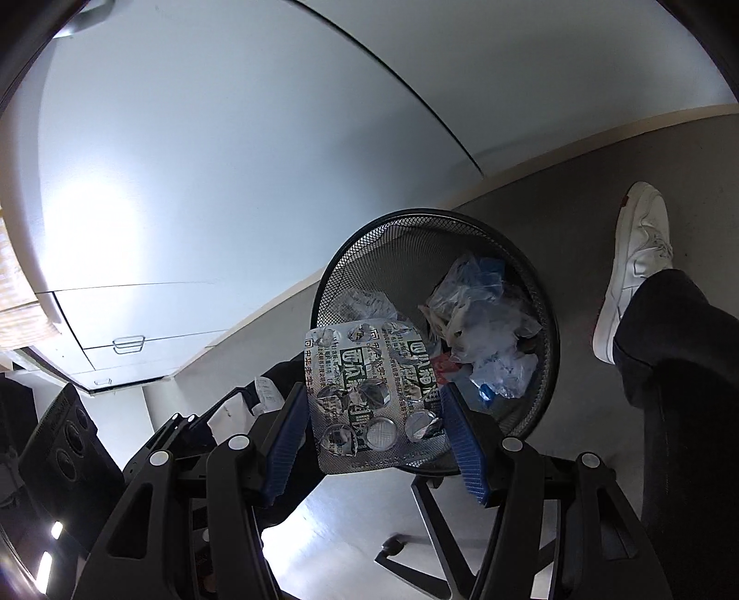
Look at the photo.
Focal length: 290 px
depth from camera for the surface at column 497, row 375
Tell me briefly.
In this image, the depth of the surface at column 497, row 375 is roughly 13.7 inches.
depth from camera for the surface at column 555, row 144
Tell me briefly.
In this image, the depth of the surface at column 555, row 144 is roughly 11.1 inches.
depth from camera for the surface at column 510, row 121
Tell me briefly.
In this image, the depth of the surface at column 510, row 121 is roughly 9.2 inches.
depth from camera for the surface at column 439, row 160
Tell me briefly.
In this image, the depth of the surface at column 439, row 160 is roughly 11.8 inches.
